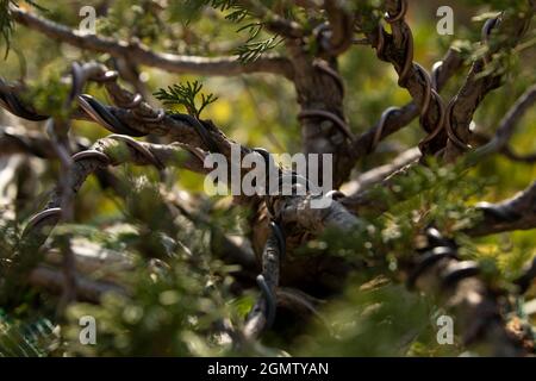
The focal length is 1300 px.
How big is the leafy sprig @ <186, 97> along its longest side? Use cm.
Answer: 2.7 centimeters.
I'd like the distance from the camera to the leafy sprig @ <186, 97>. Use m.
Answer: 0.587 meters.
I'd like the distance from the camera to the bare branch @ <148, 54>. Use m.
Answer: 0.768 meters.
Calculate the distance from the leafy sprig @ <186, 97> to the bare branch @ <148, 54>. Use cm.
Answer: 18.7 centimeters.
